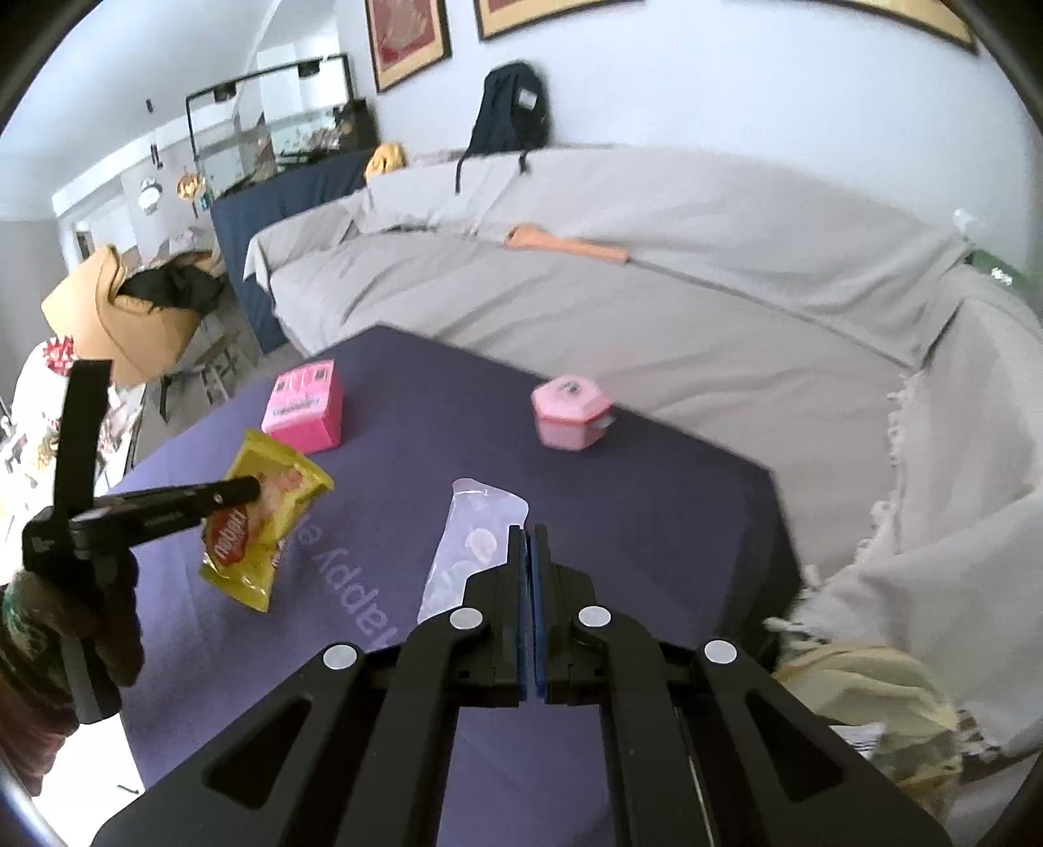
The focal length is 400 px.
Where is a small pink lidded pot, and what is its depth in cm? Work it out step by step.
Pixel: (571, 411)
Opposite edges: (534, 419), (611, 407)
Span in pixels = sqrt((611 - 534)^2 + (419 - 407)^2) = 78 px
Real span: about 6.6 cm
Distance = focal length * real span / span in pixels = 400 * 6.6 / 78 = 33.8 cm
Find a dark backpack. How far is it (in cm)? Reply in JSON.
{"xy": [512, 111], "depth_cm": 96.0}
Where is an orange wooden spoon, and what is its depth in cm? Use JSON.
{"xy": [568, 242], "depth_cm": 93.8}
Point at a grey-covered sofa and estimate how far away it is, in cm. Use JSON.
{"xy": [652, 294], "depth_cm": 66.6}
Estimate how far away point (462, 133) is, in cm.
132.1
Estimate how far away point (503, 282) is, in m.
0.77
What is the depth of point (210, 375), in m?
1.54
